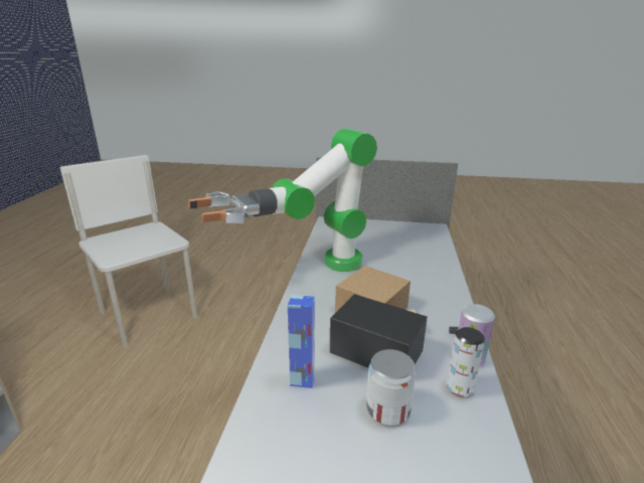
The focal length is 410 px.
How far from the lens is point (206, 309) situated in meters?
2.40

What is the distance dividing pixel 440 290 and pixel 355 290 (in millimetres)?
301

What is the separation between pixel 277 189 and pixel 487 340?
2.070 ft

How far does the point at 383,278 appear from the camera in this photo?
106.6cm

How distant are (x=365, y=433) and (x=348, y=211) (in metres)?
0.63

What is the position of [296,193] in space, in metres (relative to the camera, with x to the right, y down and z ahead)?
(-0.069, -0.128, 1.103)

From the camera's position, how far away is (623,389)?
183.9 cm

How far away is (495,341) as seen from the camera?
7.032 ft

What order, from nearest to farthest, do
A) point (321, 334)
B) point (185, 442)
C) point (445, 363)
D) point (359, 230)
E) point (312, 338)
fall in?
point (312, 338), point (445, 363), point (321, 334), point (359, 230), point (185, 442)

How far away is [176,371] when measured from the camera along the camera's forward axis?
1.93m

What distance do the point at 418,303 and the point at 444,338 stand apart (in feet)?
0.50

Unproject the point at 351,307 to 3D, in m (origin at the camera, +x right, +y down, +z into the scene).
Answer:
(0.066, 0.147, 0.919)

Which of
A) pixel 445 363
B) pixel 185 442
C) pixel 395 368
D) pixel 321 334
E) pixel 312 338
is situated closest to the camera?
pixel 395 368

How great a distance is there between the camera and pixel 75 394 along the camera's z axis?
179.1 cm

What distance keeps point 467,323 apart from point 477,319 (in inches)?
0.92

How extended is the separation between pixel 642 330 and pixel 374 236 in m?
1.78

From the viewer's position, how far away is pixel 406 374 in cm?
70.3

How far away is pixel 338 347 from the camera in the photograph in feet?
2.96

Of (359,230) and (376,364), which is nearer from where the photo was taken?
(376,364)

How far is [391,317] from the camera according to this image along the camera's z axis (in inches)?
34.84

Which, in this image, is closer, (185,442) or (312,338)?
(312,338)

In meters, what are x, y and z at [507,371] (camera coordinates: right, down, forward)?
(0.875, 0.614, 1.939)
